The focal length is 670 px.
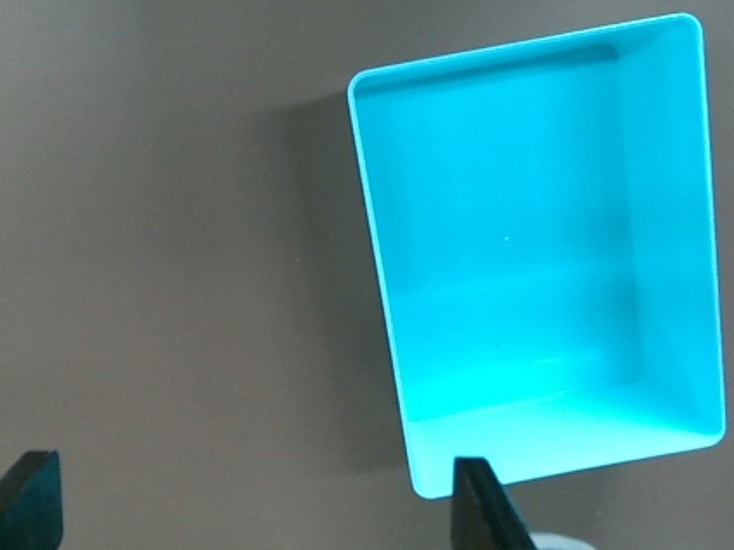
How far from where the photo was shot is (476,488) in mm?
137

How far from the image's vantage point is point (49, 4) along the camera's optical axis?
45.4 cm

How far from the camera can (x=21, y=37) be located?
458 mm

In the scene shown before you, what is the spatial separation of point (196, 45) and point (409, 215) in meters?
0.208

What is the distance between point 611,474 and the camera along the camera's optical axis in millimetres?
615

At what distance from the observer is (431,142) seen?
20.51 inches

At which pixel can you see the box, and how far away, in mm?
(539, 270), 568 mm

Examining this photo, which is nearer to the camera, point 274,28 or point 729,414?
point 274,28

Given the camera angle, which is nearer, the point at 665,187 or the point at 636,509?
the point at 665,187

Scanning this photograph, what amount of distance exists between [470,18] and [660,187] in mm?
190

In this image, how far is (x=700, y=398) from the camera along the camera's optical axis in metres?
0.515

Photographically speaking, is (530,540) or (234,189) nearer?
(530,540)

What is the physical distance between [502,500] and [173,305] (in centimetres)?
43.0

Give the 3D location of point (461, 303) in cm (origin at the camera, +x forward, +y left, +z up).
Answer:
(56.3, -7.6, -2.3)

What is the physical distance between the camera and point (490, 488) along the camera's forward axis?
137 mm

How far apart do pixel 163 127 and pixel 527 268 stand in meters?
0.313

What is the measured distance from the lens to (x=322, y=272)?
536mm

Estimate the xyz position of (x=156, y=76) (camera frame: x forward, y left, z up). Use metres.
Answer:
(0.475, 0.156, 0.147)
